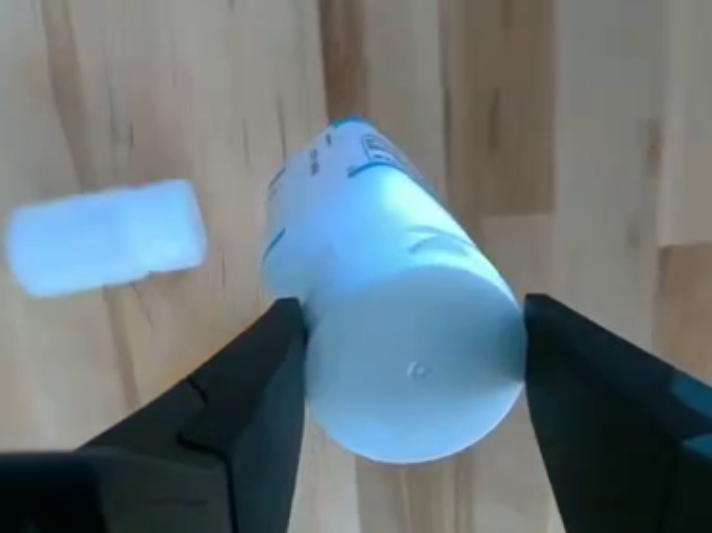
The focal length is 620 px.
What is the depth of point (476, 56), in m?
0.236
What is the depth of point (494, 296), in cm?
9.7
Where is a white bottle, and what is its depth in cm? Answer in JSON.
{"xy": [94, 238], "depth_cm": 22.5}
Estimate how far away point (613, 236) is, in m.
0.259
